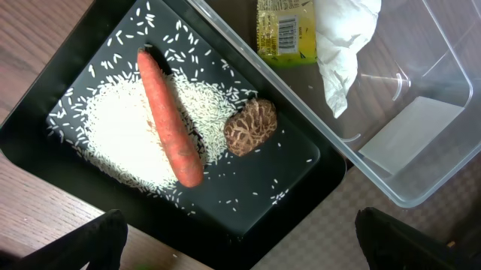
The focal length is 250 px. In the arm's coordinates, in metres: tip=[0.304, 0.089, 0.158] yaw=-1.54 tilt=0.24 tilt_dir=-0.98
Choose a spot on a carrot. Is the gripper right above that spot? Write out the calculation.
Carrot: pixel (183, 156)
Spot straight below the gripper: (208, 116)
Error right in the picture ≈ -0.026 m
Error up in the picture ≈ -0.030 m
Picture right, in the arm's axes = (cos(yaw), sin(yaw)) = (cos(-1.54), sin(-1.54)) = (0.031, -1.000)
Picture up, in the arm's axes = (-sin(yaw), cos(yaw)) = (1.000, 0.031)
Move = error right × picture right + error up × picture up = -0.026 × (0.031, -1.000) + (-0.030) × (1.000, 0.031) = (-0.031, 0.025) m
Goal = tip + move = (0.304, 0.089) + (-0.031, 0.025) = (0.273, 0.114) m
Distance to move = √((-0.031)² + 0.025²) = 0.040 m
Lined up (within 0.02 m)? 0.040 ≥ 0.02, so no
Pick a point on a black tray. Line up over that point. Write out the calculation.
Black tray: pixel (226, 237)
Spot straight below the gripper: (208, 116)
Error right in the picture ≈ 0.018 m
Error up in the picture ≈ -0.160 m
Picture right, in the arm's axes = (cos(yaw), sin(yaw)) = (cos(-1.54), sin(-1.54)) = (0.031, -1.000)
Picture up, in the arm's axes = (-sin(yaw), cos(yaw)) = (1.000, 0.031)
Move = error right × picture right + error up × picture up = 0.018 × (0.031, -1.000) + (-0.160) × (1.000, 0.031) = (-0.159, -0.023) m
Goal = tip + move = (0.304, 0.089) + (-0.159, -0.023) = (0.145, 0.066) m
Distance to move = √((-0.159)² + (-0.023)²) = 0.161 m
Lined up before moving (within 0.02 m)? 0.161 ≥ 0.02, so no
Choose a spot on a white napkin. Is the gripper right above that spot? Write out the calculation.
White napkin: pixel (346, 17)
Spot straight below the gripper: (208, 116)
Error right in the picture ≈ 0.125 m
Error up in the picture ≈ 0.094 m
Picture right, in the arm's axes = (cos(yaw), sin(yaw)) = (cos(-1.54), sin(-1.54)) = (0.031, -1.000)
Picture up, in the arm's axes = (-sin(yaw), cos(yaw)) = (1.000, 0.031)
Move = error right × picture right + error up × picture up = 0.125 × (0.031, -1.000) + 0.094 × (1.000, 0.031) = (0.098, -0.122) m
Goal = tip + move = (0.304, 0.089) + (0.098, -0.122) = (0.402, -0.033) m
Distance to move = √(0.098² + (-0.122)²) = 0.156 m
Lined up (within 0.02 m)? 0.156 ≥ 0.02, so no
